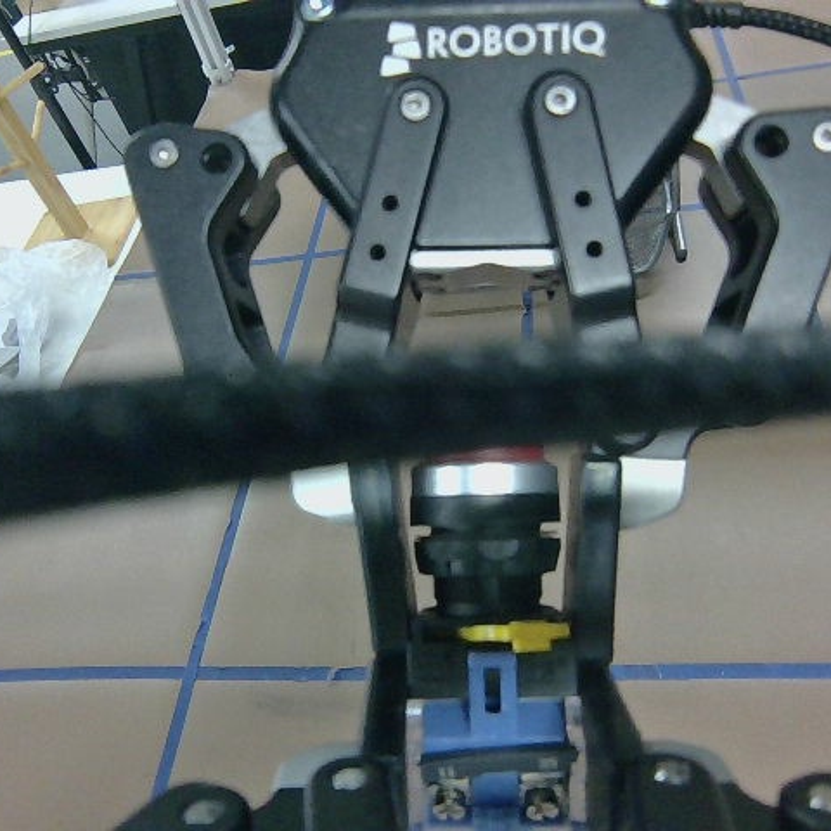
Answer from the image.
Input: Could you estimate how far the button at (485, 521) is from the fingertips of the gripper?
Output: 4.2 centimetres.
